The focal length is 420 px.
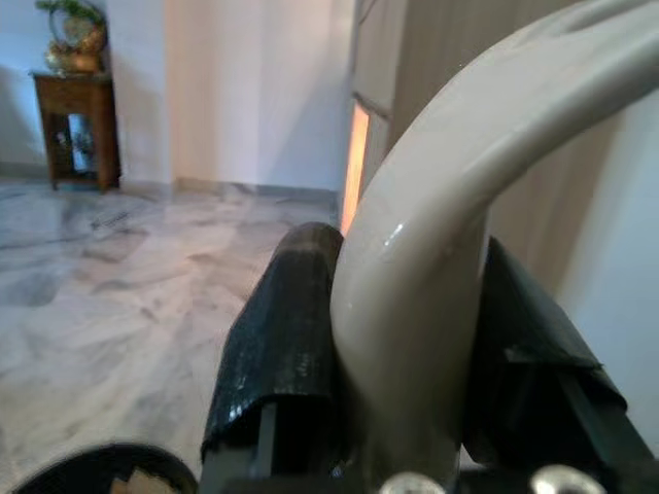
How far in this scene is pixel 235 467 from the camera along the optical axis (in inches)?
2.39

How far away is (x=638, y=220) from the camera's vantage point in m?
0.78

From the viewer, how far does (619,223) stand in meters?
0.82

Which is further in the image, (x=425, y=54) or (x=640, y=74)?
(x=425, y=54)

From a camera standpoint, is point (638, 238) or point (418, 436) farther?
point (638, 238)

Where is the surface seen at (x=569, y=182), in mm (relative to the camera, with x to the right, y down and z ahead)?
(475, -120, 827)

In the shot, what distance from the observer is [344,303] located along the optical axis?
0.192 feet

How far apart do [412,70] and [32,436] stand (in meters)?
1.17

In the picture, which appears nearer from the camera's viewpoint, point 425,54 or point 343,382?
point 343,382

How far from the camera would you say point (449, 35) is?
0.78 meters

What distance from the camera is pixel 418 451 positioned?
0.06 m

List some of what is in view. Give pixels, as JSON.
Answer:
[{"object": "dustpan", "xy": [443, 206]}]

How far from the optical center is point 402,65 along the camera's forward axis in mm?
803

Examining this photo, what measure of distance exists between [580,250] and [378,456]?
97.2cm

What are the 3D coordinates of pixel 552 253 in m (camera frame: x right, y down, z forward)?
(0.473, 0.023, 0.889)

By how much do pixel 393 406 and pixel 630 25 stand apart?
6.4cm

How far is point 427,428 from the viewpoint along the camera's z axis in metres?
0.06

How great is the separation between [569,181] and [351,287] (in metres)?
0.91
